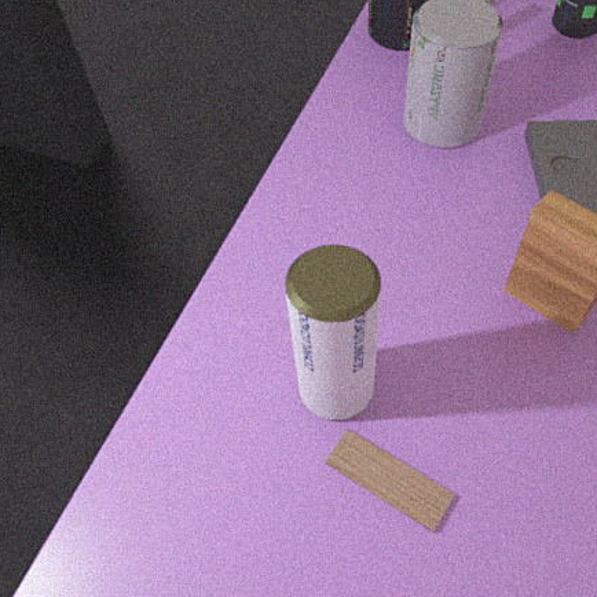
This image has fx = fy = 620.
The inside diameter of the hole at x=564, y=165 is 0.9 in.
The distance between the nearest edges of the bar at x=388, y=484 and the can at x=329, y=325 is 0.3 in.
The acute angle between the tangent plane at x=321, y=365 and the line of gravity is 0 deg.
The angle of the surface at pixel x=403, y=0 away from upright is 0 deg.
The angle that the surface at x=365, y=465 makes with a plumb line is 90 deg.
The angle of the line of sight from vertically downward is 35 deg.
